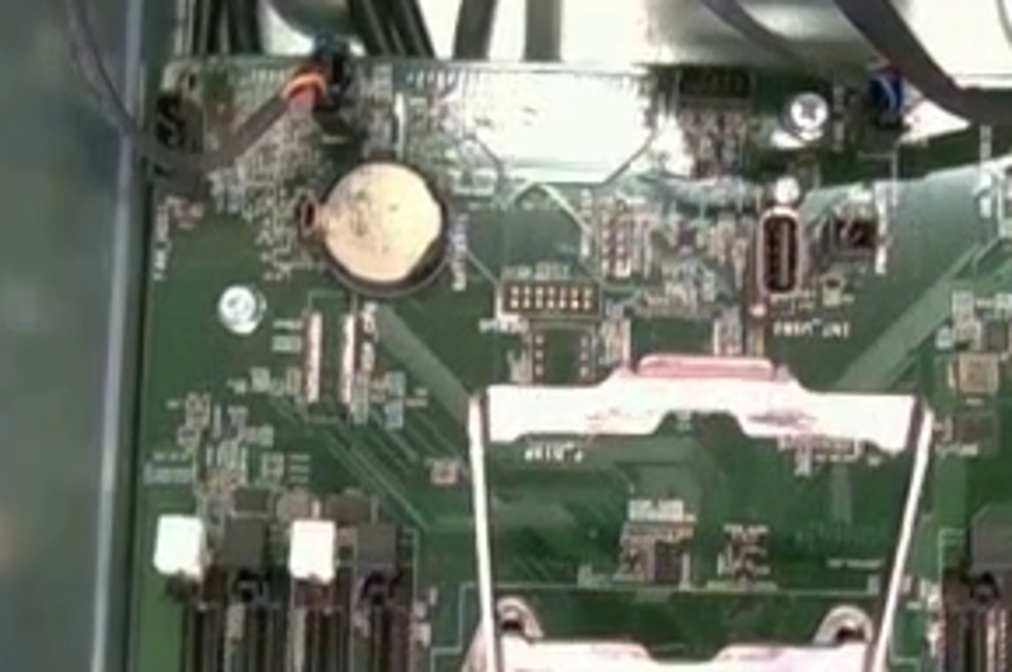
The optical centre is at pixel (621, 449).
(1) Taking the camera as the origin, where is the round coin battery? Express it as x, y, z in meters along x right, y down, z forward.
Solution: (-0.040, -0.037, 0.229)
